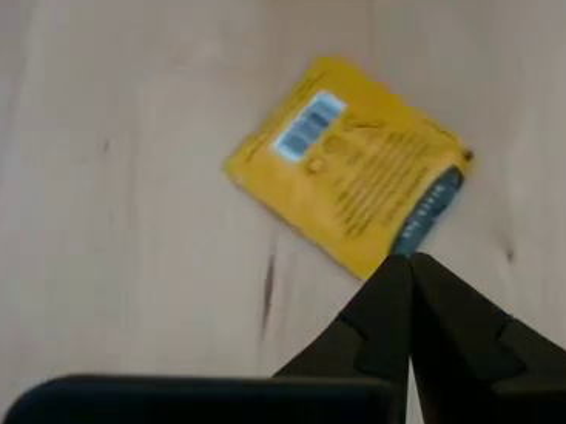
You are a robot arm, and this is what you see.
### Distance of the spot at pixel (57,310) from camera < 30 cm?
yes

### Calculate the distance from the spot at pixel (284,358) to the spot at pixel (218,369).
2.2 cm

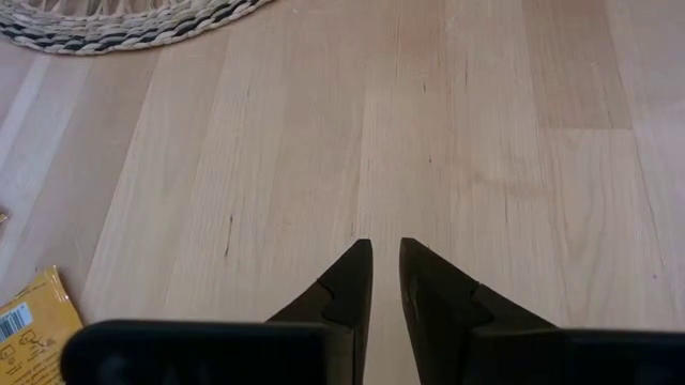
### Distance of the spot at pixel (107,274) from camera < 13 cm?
no

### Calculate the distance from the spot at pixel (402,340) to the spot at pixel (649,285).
11.5 cm

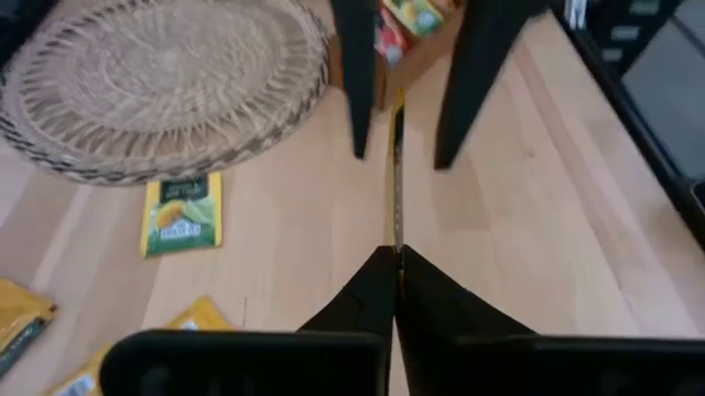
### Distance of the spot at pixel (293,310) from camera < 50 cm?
yes

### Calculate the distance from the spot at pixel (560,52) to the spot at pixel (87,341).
59.6 cm

